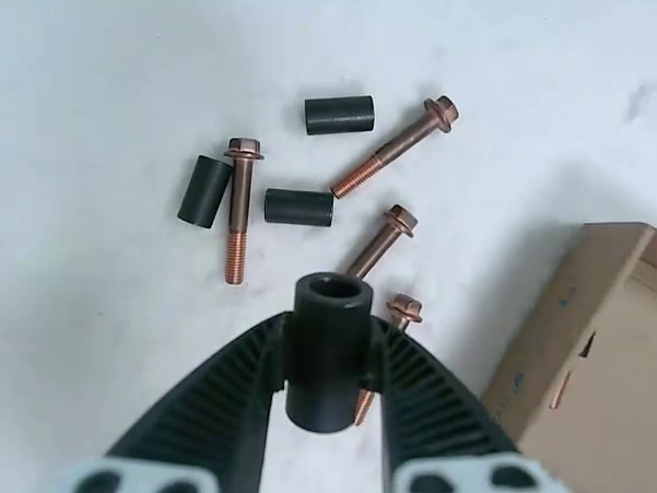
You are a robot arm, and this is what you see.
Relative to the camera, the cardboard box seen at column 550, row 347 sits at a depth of 229mm.
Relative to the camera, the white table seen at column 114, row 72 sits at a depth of 250mm.
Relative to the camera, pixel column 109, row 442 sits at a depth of 263mm.
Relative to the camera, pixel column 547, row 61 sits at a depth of 252mm.
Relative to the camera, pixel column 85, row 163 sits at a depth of 253mm.
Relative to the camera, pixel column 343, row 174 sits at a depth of 255mm.
